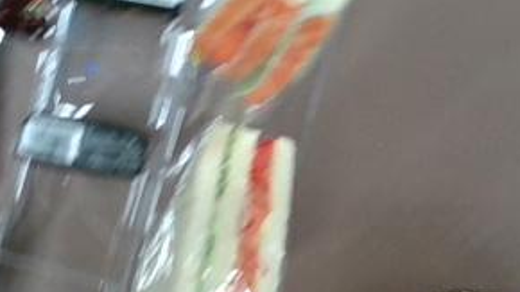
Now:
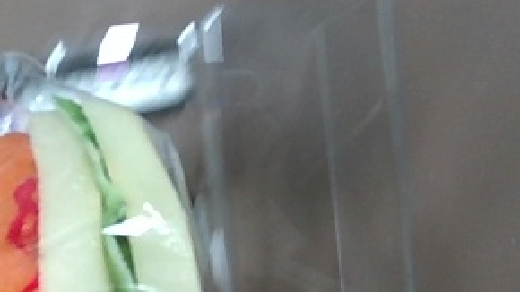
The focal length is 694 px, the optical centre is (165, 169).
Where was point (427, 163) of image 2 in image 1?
[344, 55]
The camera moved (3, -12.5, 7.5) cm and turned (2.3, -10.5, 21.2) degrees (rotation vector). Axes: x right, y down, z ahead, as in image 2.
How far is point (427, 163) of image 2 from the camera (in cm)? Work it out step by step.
Same point in image 1: (344, 55)
Lens distortion: small
With the camera's turn undone = (344, 55) rotated by (-2.3, 10.5, -21.2) degrees = (430, -7)
Parallax in y = -7 - 163 = -170 px
Pixels from centre = -7 - 169 = -176 px
Depth = (focal length * move down - pixels from centre * move ahead) / parallax = (694 * (-12.5) - (-176) * 7.5) / (-170) = (-8675 - (-1320)) / (-170) = -7355 / (-170) = 43.3 cm
